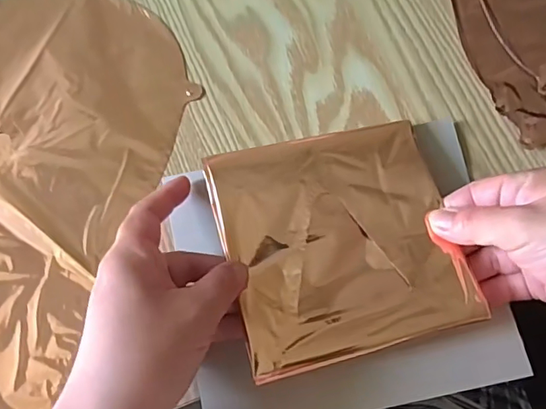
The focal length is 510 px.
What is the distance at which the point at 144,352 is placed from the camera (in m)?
0.232

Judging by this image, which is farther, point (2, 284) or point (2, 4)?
point (2, 4)

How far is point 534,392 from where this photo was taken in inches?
26.79

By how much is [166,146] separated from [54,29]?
12.4 cm

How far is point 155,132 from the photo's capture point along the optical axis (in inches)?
13.63

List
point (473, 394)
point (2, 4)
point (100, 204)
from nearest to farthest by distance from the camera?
point (100, 204) → point (2, 4) → point (473, 394)

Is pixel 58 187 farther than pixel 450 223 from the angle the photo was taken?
Yes

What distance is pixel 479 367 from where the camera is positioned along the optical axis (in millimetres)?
319

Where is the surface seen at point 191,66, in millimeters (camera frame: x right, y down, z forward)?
(-57, -97, 359)

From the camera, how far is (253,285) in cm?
29.9

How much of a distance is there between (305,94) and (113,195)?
14.6 cm

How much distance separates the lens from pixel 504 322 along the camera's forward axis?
0.318 meters

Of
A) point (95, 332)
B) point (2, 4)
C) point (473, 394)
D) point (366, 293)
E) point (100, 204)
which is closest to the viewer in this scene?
point (95, 332)

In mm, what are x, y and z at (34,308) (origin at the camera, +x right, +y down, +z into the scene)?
(-150, 65, 316)

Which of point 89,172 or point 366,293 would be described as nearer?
point 366,293

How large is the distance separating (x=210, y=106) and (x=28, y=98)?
0.127 meters

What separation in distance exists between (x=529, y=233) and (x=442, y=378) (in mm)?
116

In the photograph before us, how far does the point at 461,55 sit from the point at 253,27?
0.480 feet

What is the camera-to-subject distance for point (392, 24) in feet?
1.215

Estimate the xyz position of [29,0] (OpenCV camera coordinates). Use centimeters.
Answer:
(-17.9, -15.0, 37.0)

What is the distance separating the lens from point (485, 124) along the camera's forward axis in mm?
350

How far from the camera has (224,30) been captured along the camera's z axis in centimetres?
36.7

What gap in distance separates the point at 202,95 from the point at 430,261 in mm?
185
